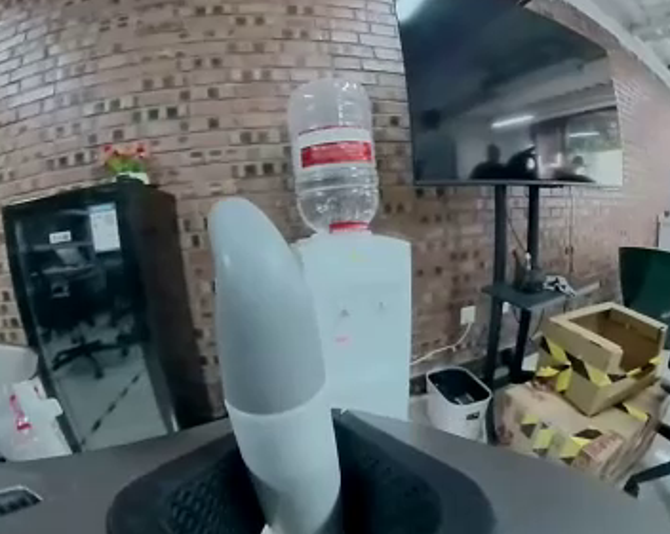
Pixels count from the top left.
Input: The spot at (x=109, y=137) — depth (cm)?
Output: 83 centimetres
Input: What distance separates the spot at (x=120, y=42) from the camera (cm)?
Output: 76 centimetres
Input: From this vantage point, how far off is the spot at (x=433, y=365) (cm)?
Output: 146 centimetres
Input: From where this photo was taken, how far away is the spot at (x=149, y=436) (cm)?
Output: 65 centimetres
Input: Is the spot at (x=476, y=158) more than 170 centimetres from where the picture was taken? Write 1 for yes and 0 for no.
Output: 0
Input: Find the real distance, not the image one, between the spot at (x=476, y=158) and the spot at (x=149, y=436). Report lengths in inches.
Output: 51 inches
